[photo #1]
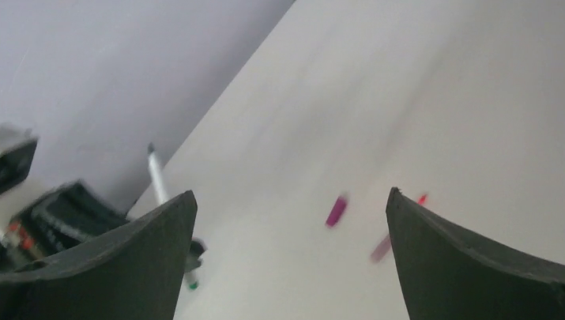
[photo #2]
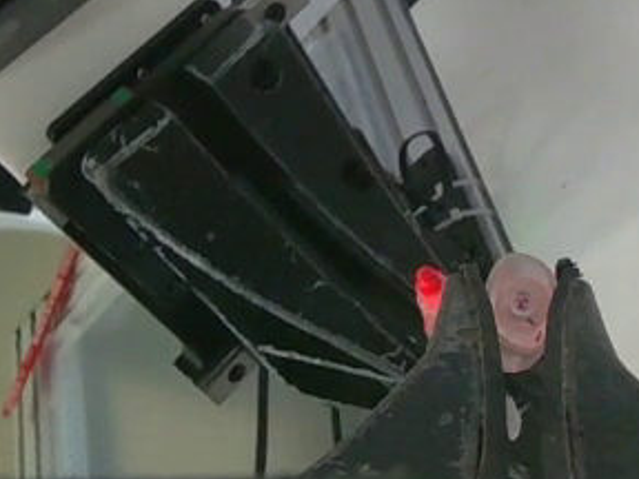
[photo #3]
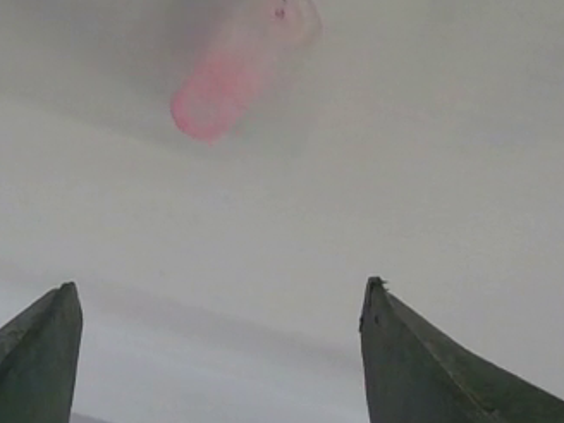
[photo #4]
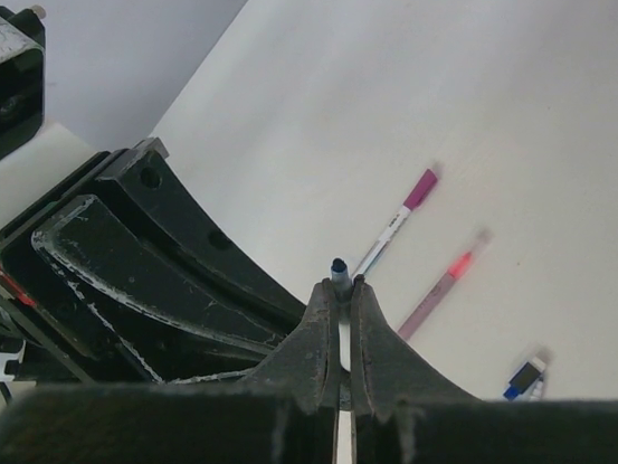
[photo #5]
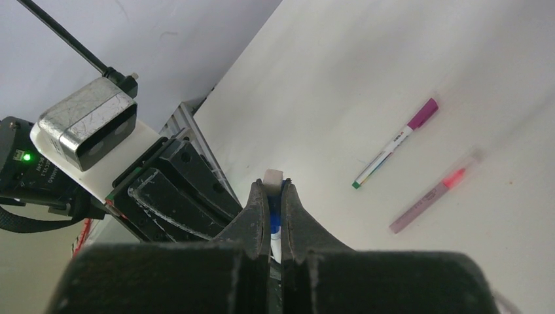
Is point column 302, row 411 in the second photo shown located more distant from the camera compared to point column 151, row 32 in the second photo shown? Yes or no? yes
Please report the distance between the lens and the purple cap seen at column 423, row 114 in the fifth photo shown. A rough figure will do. 33cm
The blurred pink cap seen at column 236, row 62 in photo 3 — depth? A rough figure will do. 14cm
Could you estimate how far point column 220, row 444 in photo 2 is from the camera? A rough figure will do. 77cm
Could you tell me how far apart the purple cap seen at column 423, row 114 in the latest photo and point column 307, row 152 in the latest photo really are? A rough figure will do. 17cm
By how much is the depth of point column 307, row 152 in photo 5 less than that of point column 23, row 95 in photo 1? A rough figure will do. 15cm
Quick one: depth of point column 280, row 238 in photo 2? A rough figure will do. 23cm
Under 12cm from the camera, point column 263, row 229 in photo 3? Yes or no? no
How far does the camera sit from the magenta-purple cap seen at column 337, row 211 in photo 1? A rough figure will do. 46cm
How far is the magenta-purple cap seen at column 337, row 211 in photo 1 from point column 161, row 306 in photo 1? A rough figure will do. 36cm
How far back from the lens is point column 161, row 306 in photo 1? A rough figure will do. 11cm
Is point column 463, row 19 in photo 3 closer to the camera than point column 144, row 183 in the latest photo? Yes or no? yes
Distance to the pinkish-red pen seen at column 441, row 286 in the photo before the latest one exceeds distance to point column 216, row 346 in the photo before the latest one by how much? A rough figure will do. 24cm
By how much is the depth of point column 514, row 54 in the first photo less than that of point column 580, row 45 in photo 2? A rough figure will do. 14cm
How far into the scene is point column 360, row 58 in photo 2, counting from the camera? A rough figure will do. 76cm
